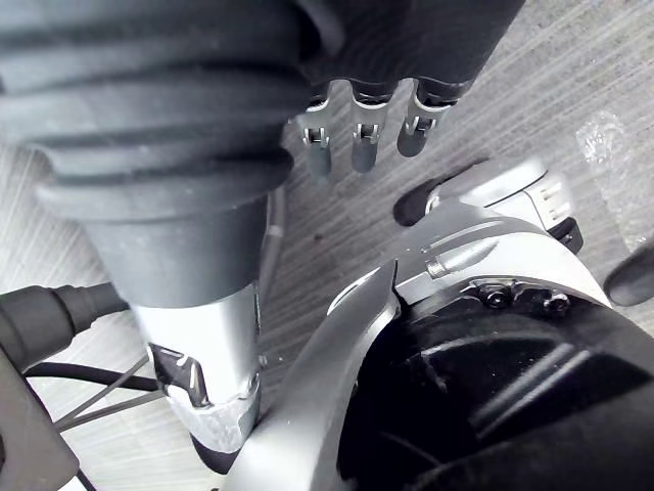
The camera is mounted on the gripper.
the spot at pixel x=648, y=175 camera range:
45.8 cm
depth of the spot at pixel x=487, y=294:
11.4 cm
the spot at pixel x=436, y=170 range from camera:
58.4 cm
the spot at pixel x=137, y=123 depth estimate:
3.9 cm
the spot at pixel x=317, y=74 camera distance:
7.8 cm
more remote of the spot at pixel x=588, y=255 and the spot at pixel x=293, y=432:
the spot at pixel x=588, y=255
